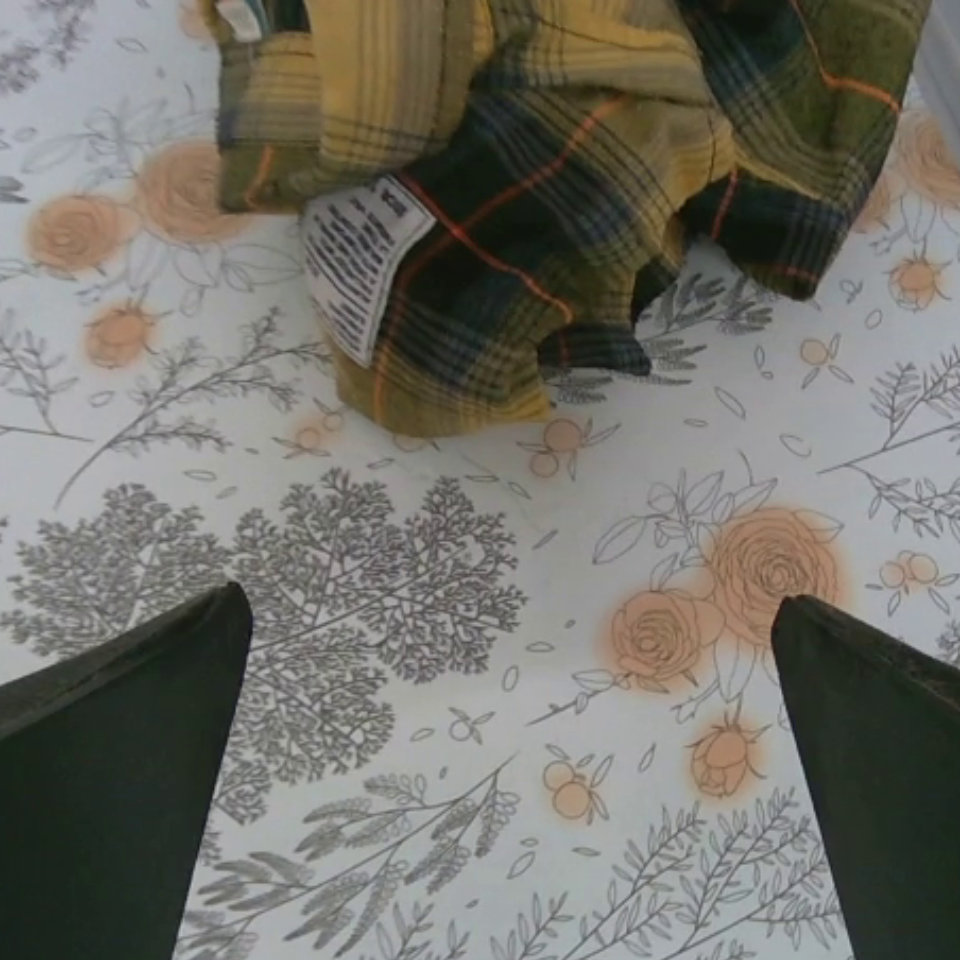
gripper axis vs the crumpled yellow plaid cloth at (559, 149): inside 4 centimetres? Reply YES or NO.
YES
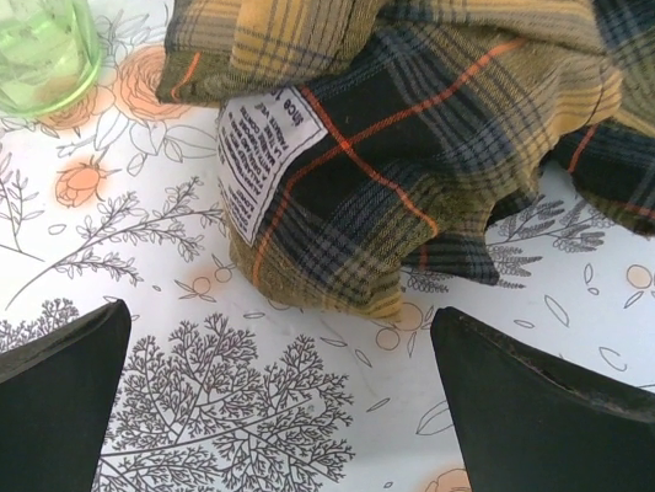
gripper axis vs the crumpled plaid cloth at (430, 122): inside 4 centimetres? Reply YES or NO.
NO
